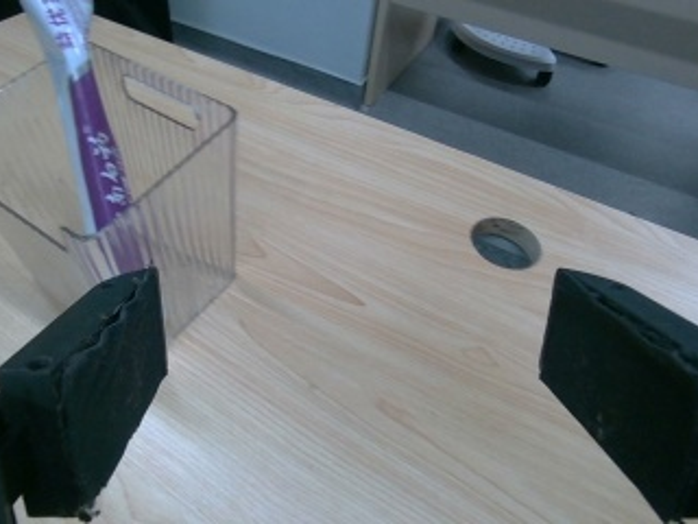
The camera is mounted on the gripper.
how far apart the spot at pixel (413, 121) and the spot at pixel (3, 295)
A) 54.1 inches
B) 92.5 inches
A
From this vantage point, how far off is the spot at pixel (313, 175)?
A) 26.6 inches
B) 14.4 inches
B
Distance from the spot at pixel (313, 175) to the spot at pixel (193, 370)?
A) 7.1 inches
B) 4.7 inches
A
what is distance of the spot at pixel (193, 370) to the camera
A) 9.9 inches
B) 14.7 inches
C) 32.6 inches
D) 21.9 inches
A
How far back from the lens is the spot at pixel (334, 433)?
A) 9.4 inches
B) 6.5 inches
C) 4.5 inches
A
